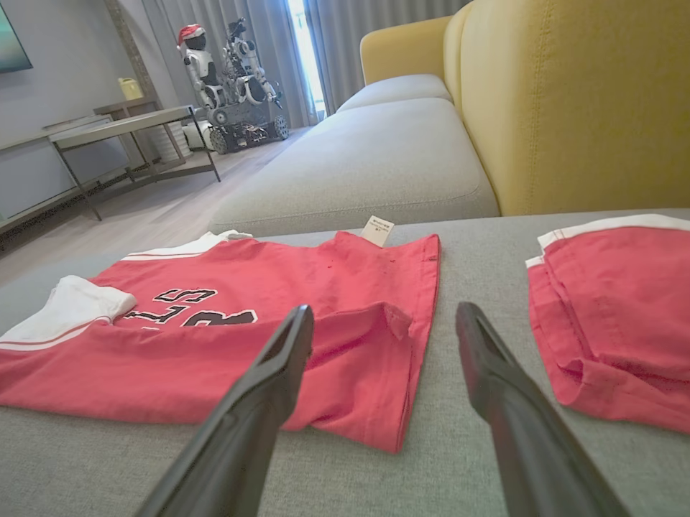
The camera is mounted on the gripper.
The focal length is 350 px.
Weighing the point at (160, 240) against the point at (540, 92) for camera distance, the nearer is the point at (540, 92).
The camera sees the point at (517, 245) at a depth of 32.2 cm.
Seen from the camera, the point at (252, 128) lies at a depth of 333.3 cm.
